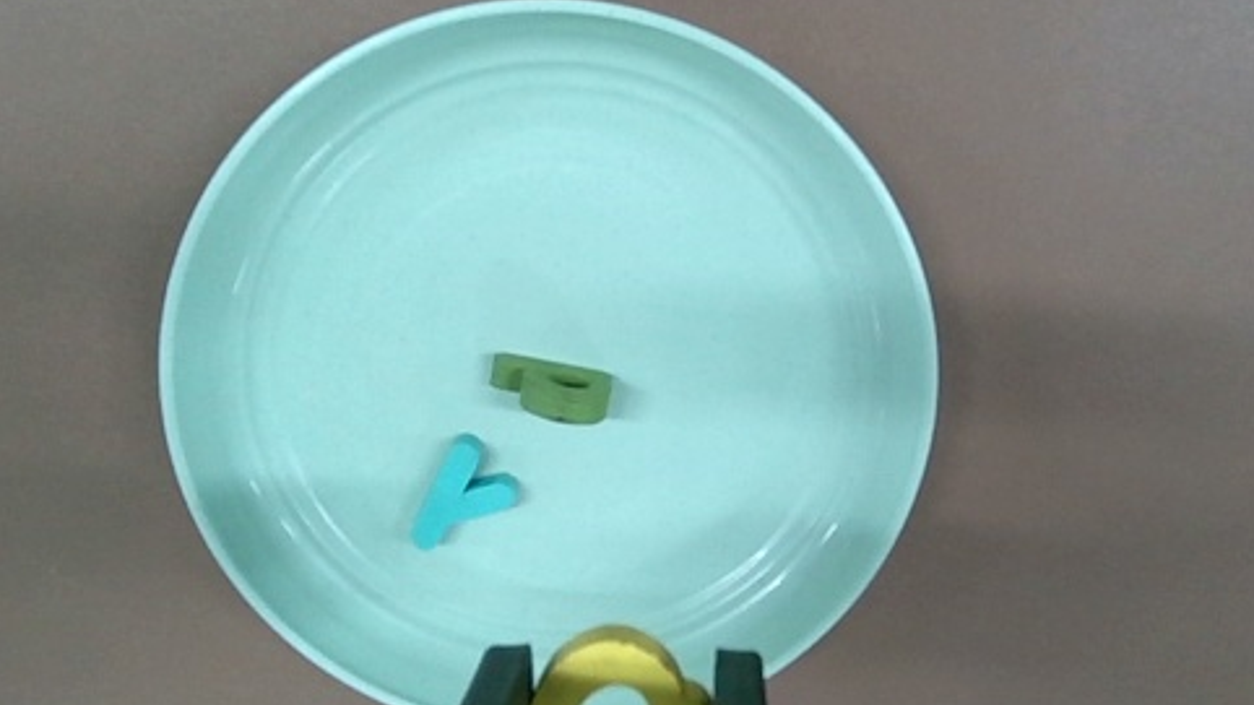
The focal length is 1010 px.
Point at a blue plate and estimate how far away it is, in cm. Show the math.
Pixel: (550, 178)
Edge pixels: (162, 406), (926, 292)
Size in the image = √((926 − 162)² + (406 − 292)²) = 772 px
Actual size ≈ 19.5 cm
Depth = focal length × actual size / size in the image = 1010 × 19.5 / 772 = 25.5 cm
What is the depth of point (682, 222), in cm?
27.1
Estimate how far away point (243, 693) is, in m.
0.303
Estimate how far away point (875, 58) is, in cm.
26.8
